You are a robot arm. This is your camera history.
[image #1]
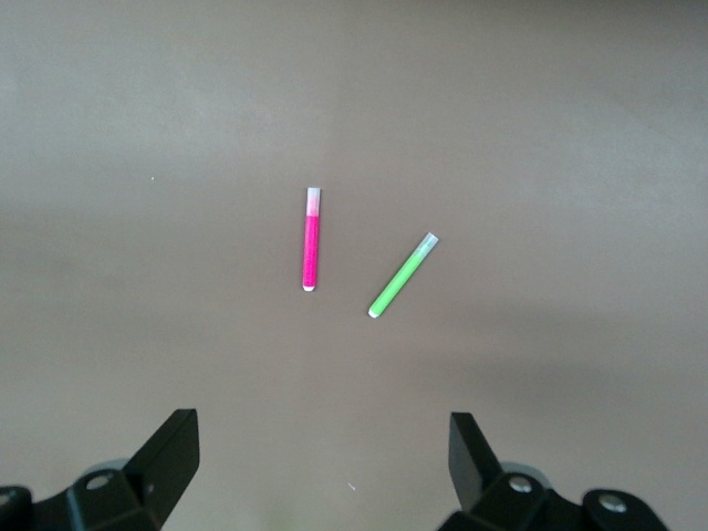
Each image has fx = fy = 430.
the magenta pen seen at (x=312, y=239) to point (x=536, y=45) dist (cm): 35.9
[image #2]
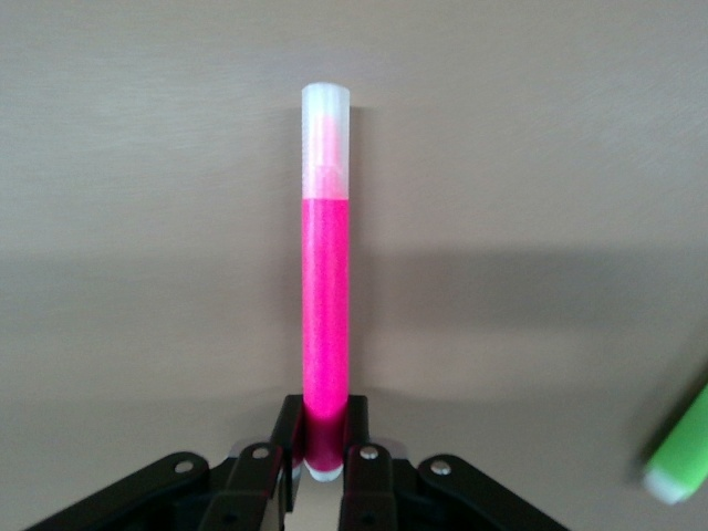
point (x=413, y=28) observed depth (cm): 14.8
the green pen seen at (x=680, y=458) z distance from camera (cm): 16.0
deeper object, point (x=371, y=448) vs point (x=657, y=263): point (x=657, y=263)
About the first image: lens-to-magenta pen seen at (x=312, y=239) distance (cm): 54.9
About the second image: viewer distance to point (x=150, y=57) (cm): 15.2
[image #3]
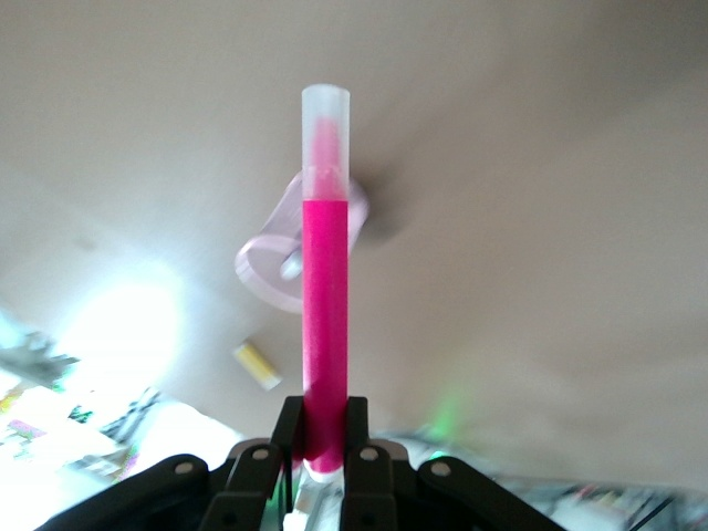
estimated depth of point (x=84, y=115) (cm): 44.9
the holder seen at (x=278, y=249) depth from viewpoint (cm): 37.2
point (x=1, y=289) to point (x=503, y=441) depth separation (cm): 26.3
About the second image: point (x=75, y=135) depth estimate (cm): 15.8
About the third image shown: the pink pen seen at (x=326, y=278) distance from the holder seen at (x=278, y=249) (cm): 24.2
